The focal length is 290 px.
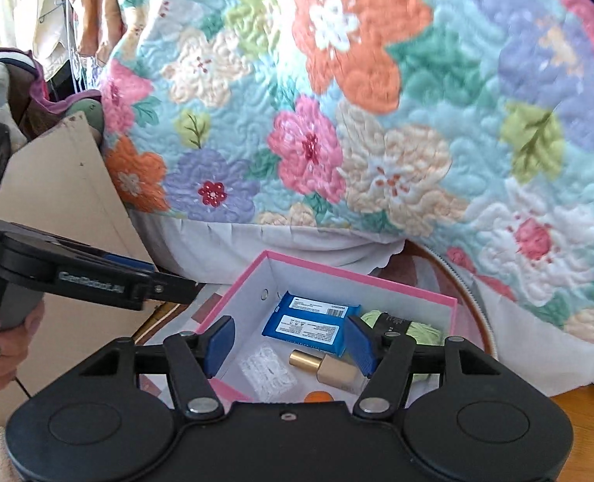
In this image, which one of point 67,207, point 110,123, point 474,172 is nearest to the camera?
point 474,172

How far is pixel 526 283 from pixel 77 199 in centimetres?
57.6

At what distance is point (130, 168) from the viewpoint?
436 mm

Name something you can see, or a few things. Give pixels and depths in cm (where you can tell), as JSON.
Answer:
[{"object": "pink box", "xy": [358, 276], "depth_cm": 36.9}, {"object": "green yarn ball", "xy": [424, 329], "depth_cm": 33.1}, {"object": "beige cardboard panel", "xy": [66, 189], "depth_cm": 31.5}, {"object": "orange ball", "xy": [319, 396]}, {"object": "clear plastic case", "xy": [268, 372]}, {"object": "gold-capped bottle", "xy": [326, 366], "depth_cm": 35.5}]

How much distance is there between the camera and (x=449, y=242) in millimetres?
296

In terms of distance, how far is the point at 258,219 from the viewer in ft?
1.565

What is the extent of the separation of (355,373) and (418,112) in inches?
12.09

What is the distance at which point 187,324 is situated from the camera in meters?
0.477

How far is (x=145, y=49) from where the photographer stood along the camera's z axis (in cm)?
36.5

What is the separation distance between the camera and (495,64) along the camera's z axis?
14.7 cm

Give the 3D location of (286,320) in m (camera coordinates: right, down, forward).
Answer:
(-0.015, 0.117, 0.417)

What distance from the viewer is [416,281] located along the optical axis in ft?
1.443

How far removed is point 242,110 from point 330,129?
16.4cm

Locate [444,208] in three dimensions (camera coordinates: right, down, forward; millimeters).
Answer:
(146, -33, 262)

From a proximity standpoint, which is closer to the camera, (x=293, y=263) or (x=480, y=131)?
(x=480, y=131)

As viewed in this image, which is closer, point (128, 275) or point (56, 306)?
point (128, 275)

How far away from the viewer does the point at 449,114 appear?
202 millimetres

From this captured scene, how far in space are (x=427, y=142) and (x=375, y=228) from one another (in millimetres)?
172
